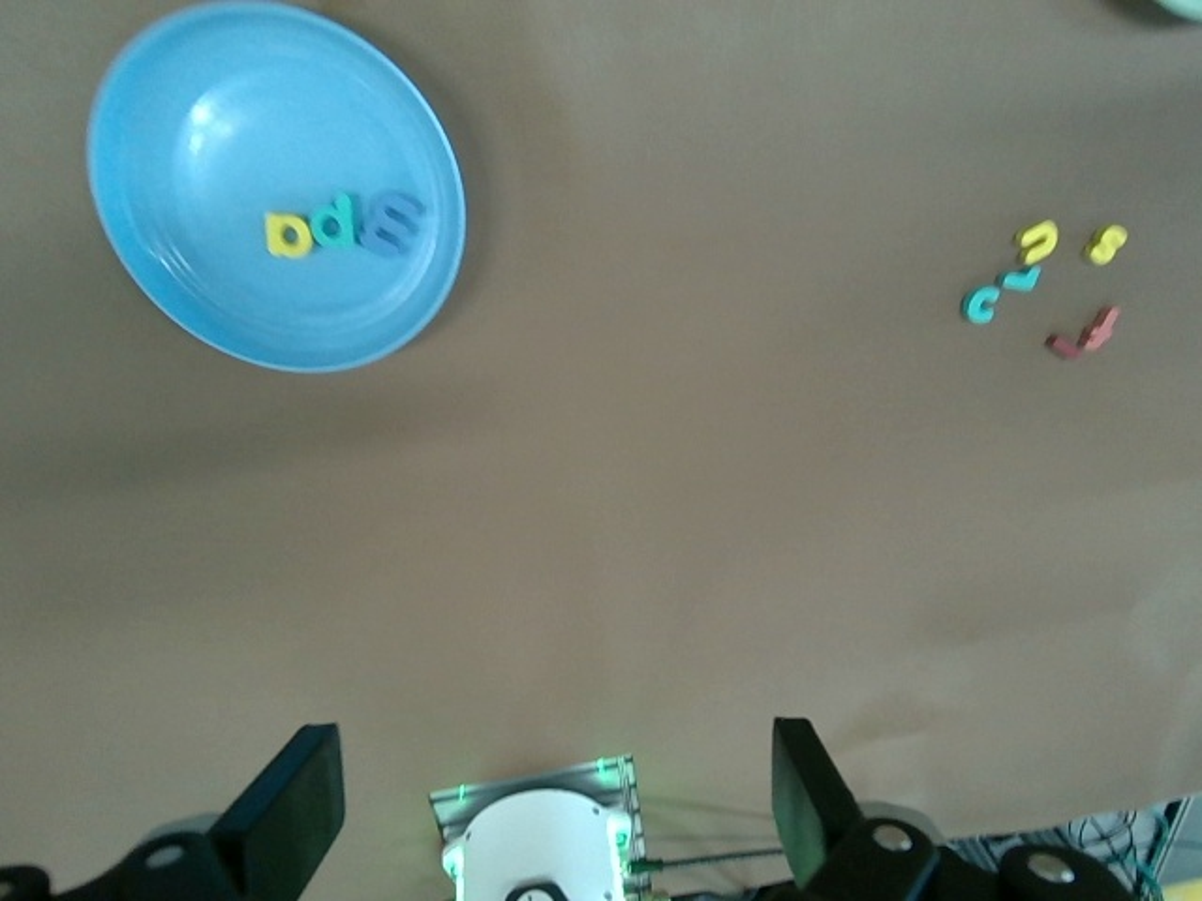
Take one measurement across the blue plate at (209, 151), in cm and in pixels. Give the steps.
True span ≈ 19.7 cm
Edges: (157, 305), (398, 65)
Apparent span = √((398 − 157)² + (305 − 65)²) = 340 px
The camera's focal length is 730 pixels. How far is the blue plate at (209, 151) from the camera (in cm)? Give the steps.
Depth = focal length × true span / apparent span = 730 × 19.7 / 340 = 42.3 cm
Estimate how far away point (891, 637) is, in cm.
67.0
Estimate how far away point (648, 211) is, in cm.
46.2
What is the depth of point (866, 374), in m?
0.54
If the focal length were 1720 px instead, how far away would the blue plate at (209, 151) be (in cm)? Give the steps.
Depth = focal length × true span / apparent span = 1720 × 19.7 / 340 = 99.7 cm
